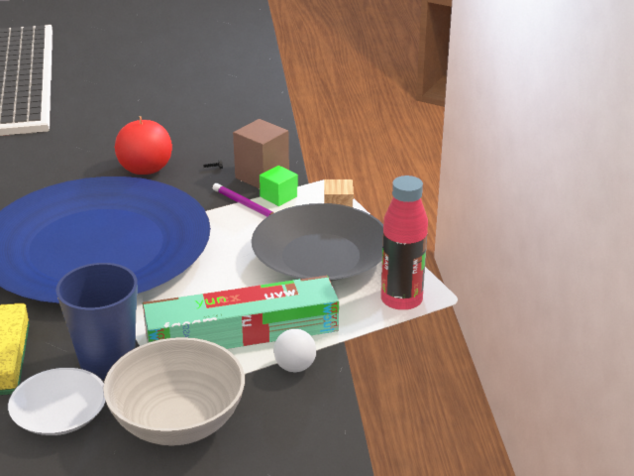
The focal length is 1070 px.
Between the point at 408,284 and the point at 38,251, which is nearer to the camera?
the point at 408,284

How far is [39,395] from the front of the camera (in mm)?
1017

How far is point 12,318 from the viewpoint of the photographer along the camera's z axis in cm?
108.1

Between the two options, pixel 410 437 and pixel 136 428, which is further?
pixel 410 437

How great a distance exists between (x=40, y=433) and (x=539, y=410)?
89.2 cm

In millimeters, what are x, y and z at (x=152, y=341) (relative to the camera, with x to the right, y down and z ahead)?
(-162, 102, 1054)

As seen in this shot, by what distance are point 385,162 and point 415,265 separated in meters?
1.579

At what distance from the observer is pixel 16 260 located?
1200 mm

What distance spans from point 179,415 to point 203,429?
2.84 inches

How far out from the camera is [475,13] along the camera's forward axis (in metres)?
1.841

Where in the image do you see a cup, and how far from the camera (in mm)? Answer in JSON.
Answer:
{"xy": [103, 324], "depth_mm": 999}

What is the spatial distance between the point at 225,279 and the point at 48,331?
0.199 m

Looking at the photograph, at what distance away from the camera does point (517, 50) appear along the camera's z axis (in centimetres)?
161.6

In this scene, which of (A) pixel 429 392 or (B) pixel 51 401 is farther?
(A) pixel 429 392

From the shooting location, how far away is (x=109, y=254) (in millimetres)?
1218

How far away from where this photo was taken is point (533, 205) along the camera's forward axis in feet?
5.213

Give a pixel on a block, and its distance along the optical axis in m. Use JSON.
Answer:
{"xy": [260, 151], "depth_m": 1.316}

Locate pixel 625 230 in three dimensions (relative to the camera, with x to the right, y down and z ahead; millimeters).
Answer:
(357, -9, 1243)

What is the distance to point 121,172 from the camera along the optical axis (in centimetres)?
138.4
